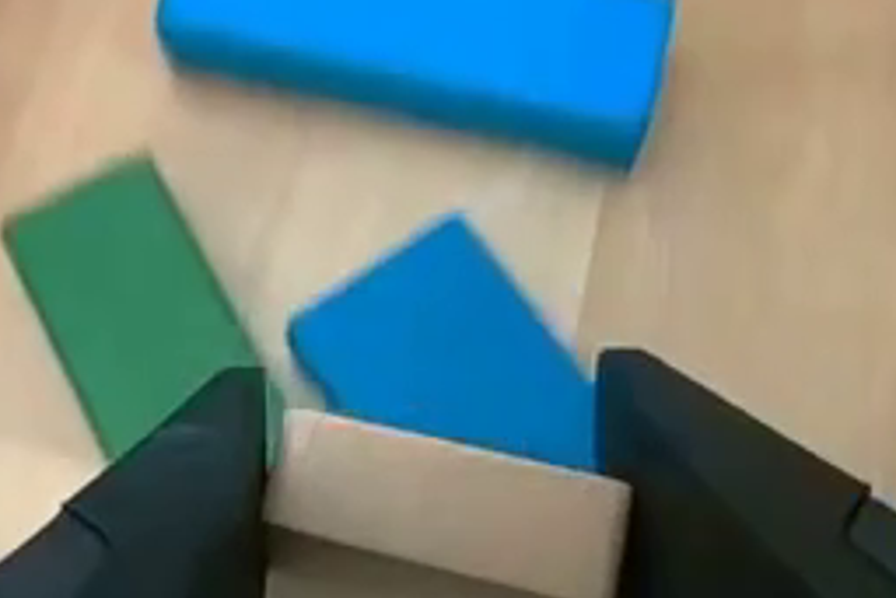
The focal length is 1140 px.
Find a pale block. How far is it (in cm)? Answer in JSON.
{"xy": [446, 515], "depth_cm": 9.0}
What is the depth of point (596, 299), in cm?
16.8
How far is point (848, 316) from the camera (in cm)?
16.4
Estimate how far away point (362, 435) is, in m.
0.093
